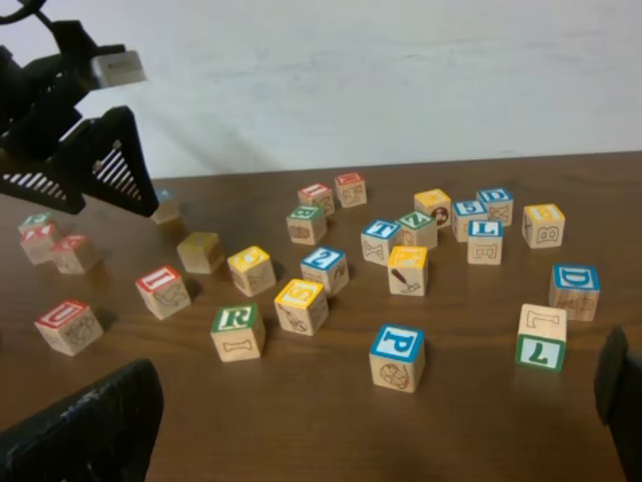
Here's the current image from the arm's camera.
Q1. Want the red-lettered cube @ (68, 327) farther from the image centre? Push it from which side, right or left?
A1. Right

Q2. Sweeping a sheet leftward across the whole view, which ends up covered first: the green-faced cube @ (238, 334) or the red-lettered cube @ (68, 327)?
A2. The green-faced cube

